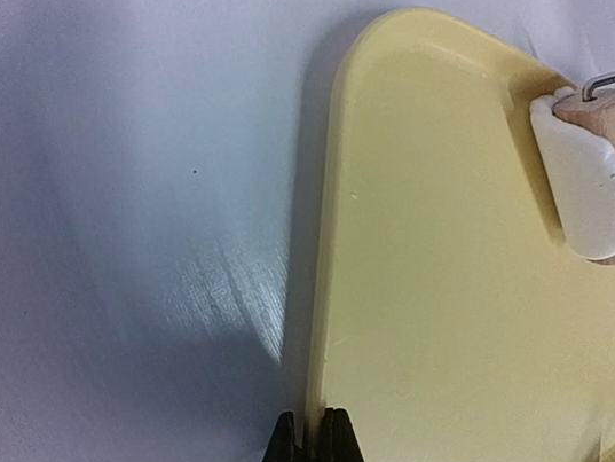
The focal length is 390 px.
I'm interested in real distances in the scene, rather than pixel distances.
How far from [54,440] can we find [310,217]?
0.304 ft

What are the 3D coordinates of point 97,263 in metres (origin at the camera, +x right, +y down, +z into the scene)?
(-0.049, 0.008, 0.082)

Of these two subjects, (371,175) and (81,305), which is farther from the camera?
(371,175)

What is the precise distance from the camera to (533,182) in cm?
12.9

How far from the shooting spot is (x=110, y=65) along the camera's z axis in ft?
0.262

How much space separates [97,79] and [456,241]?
0.362 ft

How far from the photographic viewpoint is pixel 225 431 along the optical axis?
0.311 ft

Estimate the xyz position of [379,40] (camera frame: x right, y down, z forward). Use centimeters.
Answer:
(2.0, -5.4, 10.1)

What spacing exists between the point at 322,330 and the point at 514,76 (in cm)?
11.2

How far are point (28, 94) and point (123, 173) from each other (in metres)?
0.032

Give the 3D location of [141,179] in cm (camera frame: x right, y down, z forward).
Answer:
(-3.9, -1.2, 8.5)

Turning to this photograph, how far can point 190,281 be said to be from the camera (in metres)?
0.090

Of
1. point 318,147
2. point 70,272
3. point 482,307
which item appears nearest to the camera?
point 70,272

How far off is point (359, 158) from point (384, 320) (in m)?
0.046

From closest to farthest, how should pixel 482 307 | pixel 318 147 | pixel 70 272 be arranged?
pixel 70 272
pixel 318 147
pixel 482 307

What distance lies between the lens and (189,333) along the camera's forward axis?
9.1 cm

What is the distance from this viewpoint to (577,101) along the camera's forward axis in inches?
4.39

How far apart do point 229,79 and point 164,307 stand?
0.190 ft

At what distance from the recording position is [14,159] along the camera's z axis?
0.239 ft

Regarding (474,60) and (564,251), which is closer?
(474,60)

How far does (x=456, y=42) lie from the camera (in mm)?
110

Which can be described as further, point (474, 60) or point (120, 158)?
point (474, 60)

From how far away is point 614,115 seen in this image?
9.9 cm
